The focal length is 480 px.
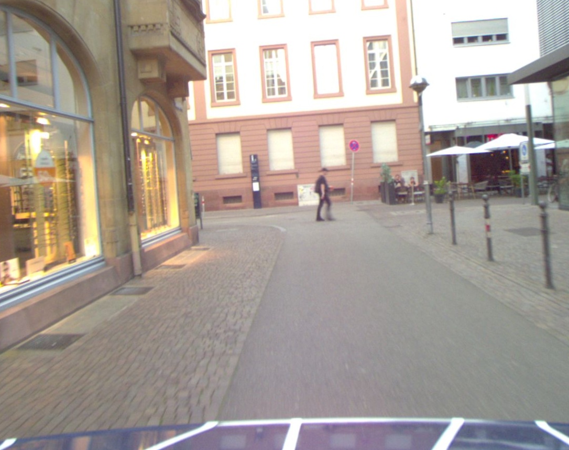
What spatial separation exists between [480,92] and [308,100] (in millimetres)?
9133

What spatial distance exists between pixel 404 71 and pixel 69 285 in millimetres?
21433

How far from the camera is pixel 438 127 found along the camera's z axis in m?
24.1

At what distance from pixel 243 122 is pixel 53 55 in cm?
1877

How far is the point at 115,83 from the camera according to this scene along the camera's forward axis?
7.51 m

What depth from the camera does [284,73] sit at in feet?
80.2

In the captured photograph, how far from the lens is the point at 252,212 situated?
79.4ft

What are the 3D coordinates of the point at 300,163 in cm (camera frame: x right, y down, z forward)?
(89, -324, 2491)

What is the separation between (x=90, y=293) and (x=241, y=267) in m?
3.14

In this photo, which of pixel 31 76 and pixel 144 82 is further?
pixel 144 82

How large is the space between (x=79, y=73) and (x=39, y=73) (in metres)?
0.69

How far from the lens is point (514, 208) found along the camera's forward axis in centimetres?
1603

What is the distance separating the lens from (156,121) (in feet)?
33.3

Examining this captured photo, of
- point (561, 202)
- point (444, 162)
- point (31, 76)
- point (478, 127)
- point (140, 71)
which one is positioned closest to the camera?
point (31, 76)

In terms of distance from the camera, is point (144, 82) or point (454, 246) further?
point (454, 246)

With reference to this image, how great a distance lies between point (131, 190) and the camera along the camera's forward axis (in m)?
8.05

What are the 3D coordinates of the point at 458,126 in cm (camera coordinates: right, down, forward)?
(902, -508, 2399)

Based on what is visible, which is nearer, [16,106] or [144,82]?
[16,106]

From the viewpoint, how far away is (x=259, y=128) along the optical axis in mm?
24681

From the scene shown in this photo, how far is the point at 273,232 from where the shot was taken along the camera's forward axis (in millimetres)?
14635

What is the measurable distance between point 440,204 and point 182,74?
47.0 feet

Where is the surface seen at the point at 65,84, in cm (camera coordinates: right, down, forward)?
(-322, -207, 696)

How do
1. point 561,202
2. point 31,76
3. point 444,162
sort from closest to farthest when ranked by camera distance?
point 31,76 < point 561,202 < point 444,162
